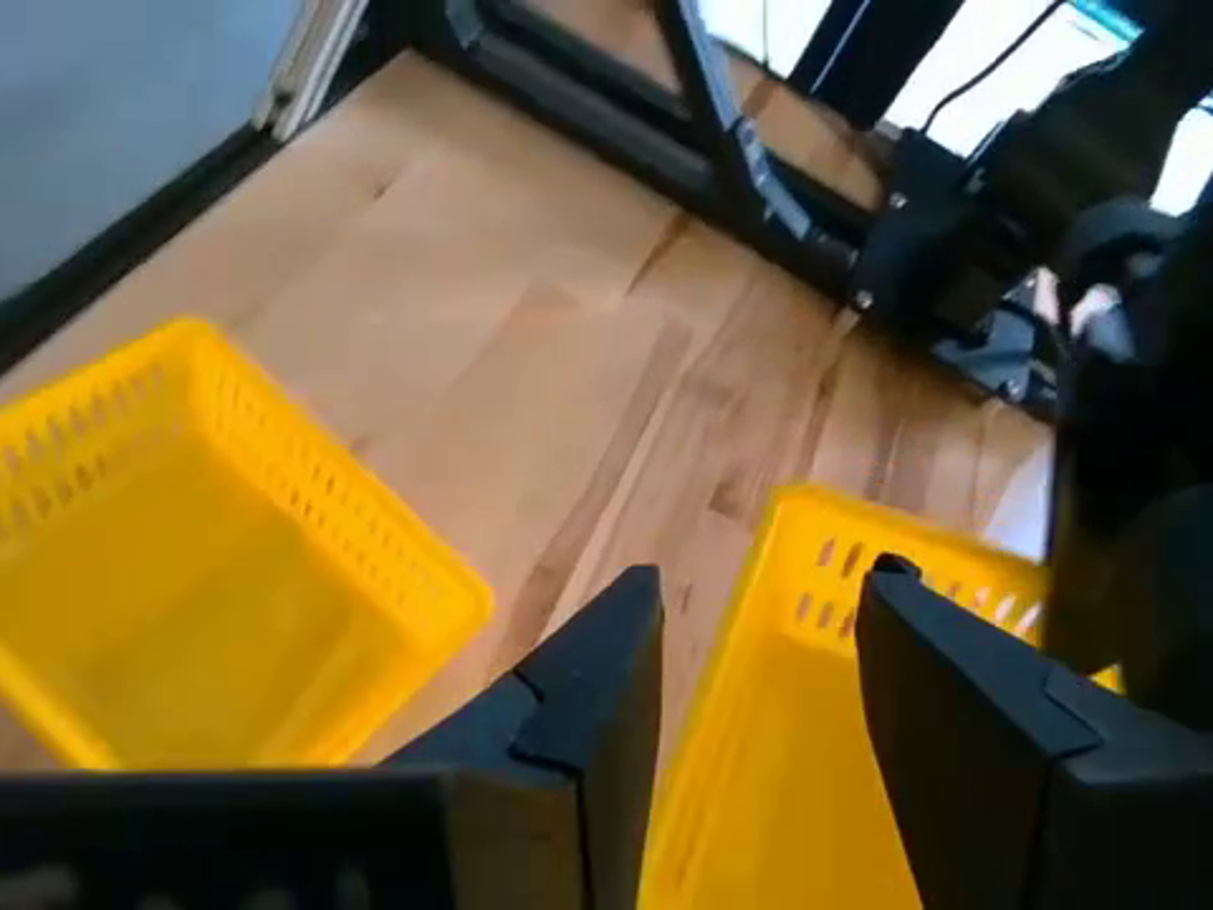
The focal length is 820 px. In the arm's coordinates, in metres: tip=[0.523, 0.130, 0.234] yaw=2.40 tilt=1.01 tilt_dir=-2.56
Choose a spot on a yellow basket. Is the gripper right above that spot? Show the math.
Yellow basket: at (147, 547)
Going straight down, the gripper lands at: (476, 858)
Error right in the picture ≈ -0.134 m
Error up in the picture ≈ 0.093 m
Picture right, in the arm's axes = (cos(yaw), sin(yaw)) = (cos(2.40), sin(2.40)) = (-0.737, 0.675)
Picture up, in the arm's axes = (-sin(yaw), cos(yaw)) = (-0.675, -0.737)
Move = error right × picture right + error up × picture up = -0.134 × (-0.737, 0.675) + 0.093 × (-0.675, -0.737) = (0.036, -0.159) m
New position = tip + move = (0.523, 0.130) + (0.036, -0.159) = (0.559, -0.029) m
Length of the move = √(0.036² + (-0.159)²) = 0.163 m
Lined up (within 0.02 m)? 0.163 ≥ 0.02, so no
